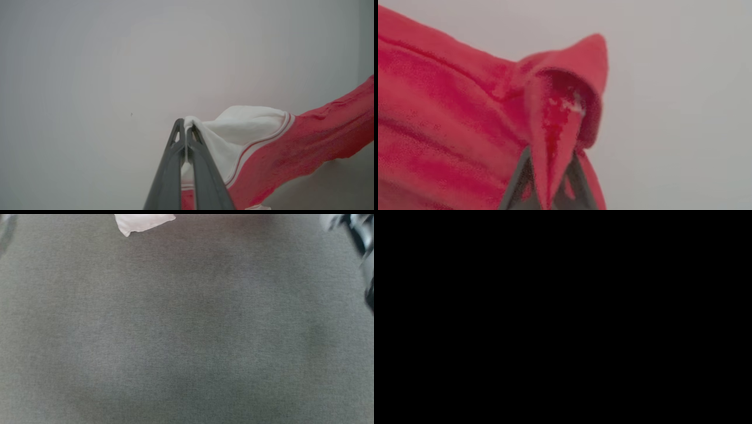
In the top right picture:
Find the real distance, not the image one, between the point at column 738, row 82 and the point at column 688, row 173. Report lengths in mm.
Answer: About 103mm
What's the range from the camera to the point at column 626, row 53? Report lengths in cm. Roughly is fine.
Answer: About 32cm
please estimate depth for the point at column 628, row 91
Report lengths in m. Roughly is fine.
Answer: About 0.33m
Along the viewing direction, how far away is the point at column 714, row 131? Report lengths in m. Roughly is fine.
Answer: About 0.34m
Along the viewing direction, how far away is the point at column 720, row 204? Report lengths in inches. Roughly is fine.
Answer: About 15in
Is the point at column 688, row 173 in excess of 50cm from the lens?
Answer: No
